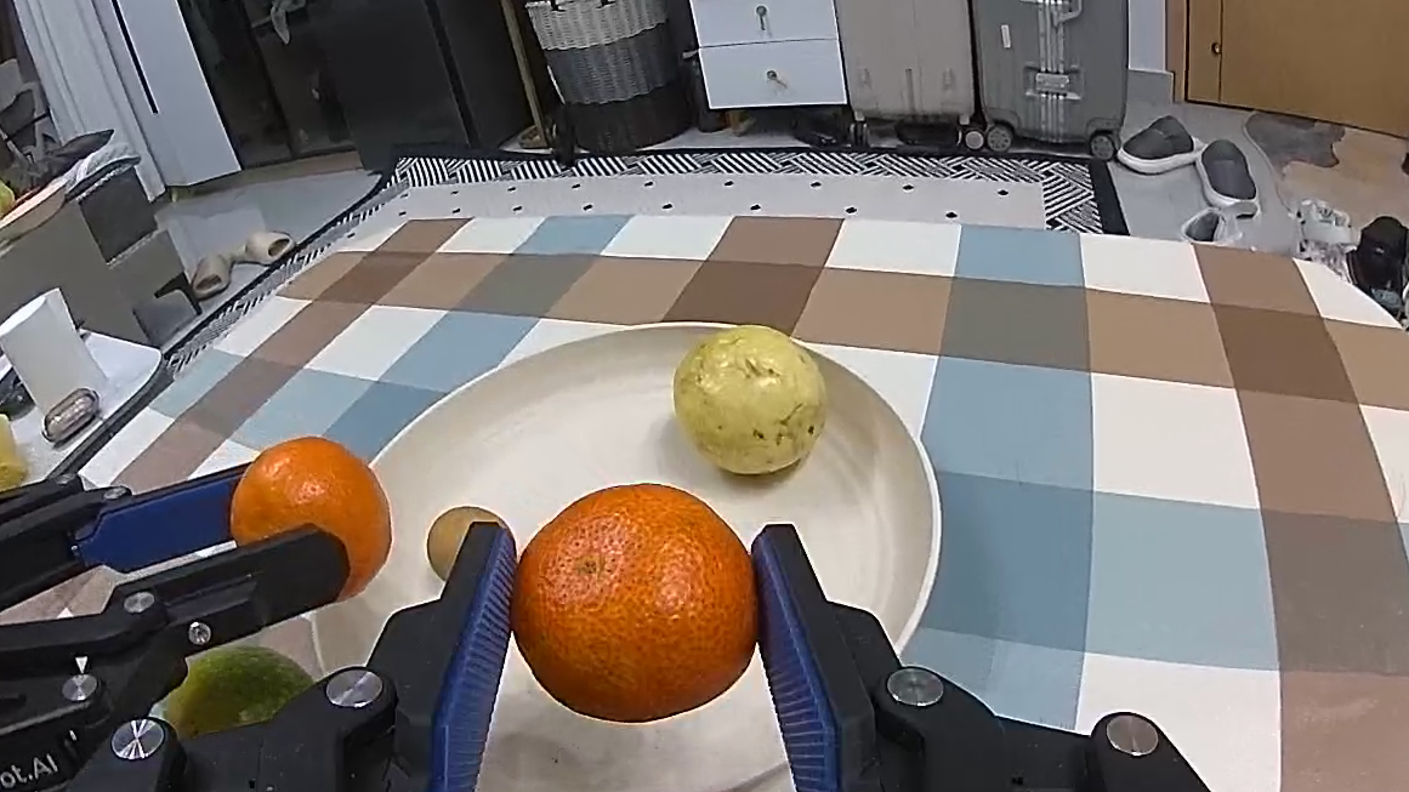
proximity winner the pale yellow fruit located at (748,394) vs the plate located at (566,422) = The pale yellow fruit
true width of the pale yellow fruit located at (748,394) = 45 mm
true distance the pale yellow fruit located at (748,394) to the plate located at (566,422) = 84 mm
